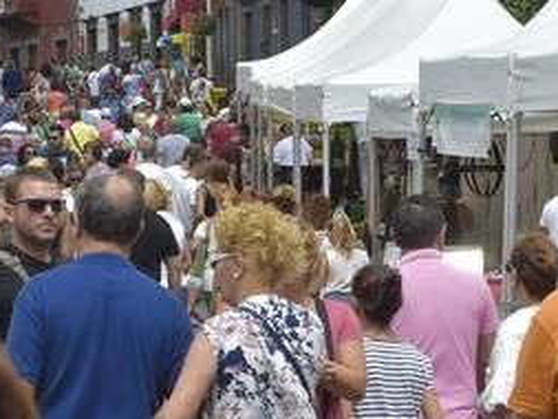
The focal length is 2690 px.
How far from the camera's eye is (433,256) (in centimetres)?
961

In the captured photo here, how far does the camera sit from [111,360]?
6674 mm

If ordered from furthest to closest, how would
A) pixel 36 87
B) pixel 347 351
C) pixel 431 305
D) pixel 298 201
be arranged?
pixel 36 87 > pixel 298 201 > pixel 431 305 > pixel 347 351

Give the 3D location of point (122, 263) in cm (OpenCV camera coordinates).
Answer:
(-40, 14, 686)

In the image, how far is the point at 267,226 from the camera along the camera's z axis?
7395mm

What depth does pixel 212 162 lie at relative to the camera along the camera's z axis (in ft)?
67.1

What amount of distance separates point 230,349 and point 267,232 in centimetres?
39

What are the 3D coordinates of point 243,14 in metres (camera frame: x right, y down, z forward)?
(-0.90, -4.97, 68.61)

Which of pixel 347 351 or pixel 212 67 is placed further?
pixel 212 67

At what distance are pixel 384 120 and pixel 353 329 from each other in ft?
42.3

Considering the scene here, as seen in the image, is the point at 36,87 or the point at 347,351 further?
the point at 36,87

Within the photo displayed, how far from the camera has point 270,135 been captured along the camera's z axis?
30524 mm

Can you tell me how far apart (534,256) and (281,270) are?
183cm

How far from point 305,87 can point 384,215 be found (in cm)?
337

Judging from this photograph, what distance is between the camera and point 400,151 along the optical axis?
30.5 metres

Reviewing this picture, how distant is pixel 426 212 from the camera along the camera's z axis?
9.86 m

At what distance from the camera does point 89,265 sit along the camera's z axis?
681 centimetres

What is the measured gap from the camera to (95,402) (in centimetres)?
664

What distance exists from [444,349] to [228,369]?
7.94 feet

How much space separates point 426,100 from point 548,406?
10979mm

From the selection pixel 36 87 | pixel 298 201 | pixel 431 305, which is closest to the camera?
pixel 431 305

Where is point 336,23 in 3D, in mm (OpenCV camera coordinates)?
(587, -1910, 27632)
